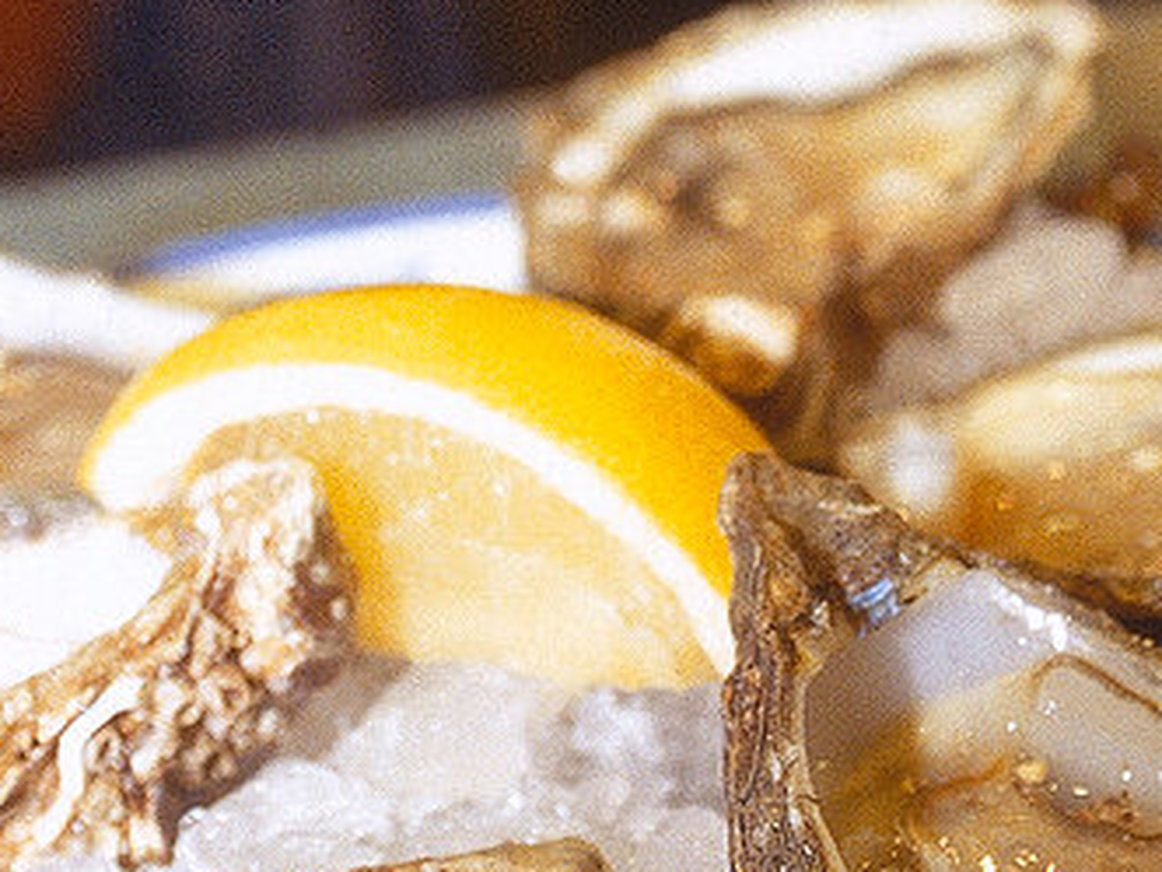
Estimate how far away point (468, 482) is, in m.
0.594
